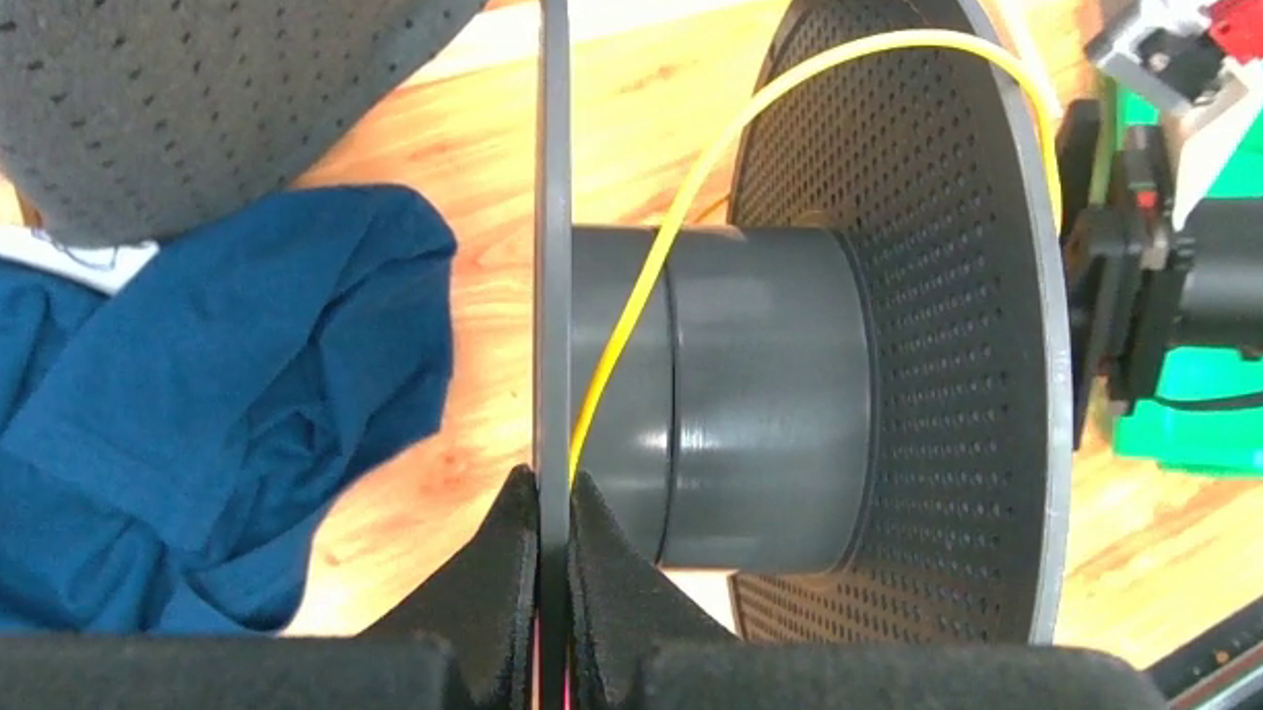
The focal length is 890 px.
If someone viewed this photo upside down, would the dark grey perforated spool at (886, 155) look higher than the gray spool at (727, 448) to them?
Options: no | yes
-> no
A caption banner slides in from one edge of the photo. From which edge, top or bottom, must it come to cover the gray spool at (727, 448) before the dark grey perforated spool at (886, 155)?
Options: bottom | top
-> bottom
